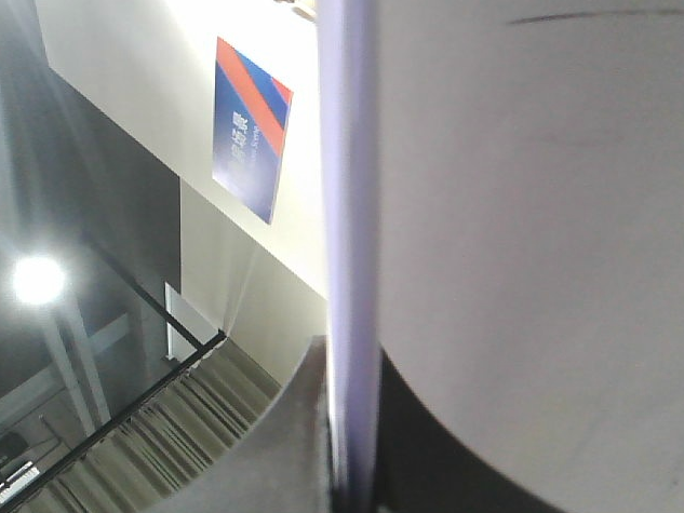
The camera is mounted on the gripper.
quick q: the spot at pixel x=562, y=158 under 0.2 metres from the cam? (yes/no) no
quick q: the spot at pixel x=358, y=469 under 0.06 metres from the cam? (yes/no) no
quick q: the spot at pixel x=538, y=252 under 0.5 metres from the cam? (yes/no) yes
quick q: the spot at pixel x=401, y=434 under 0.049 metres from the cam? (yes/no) no
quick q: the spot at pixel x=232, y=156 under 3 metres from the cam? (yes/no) yes
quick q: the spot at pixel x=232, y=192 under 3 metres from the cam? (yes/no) yes
